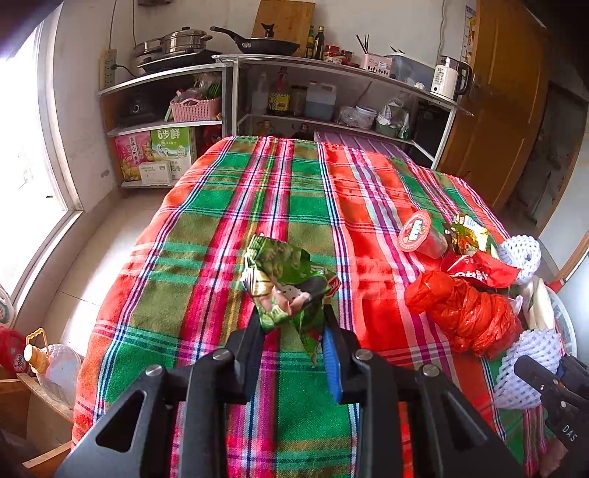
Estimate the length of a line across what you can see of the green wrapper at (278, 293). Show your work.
Physical span ≈ 4.1 cm
Edges: (241, 281), (322, 309)
Apparent span = √((322 - 241)² + (309 - 281)²) = 86 px
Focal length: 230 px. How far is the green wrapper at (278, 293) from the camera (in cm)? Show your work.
Depth = focal length × physical span / apparent span = 230 × 4.1 / 86 = 11.0 cm
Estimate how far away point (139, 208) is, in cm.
101.2
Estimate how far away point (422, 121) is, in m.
1.03
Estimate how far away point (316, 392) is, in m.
0.12
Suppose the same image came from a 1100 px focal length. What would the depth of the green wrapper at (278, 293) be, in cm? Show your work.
Depth = focal length × physical span / apparent span = 1100 × 4.1 / 86 = 52.4 cm
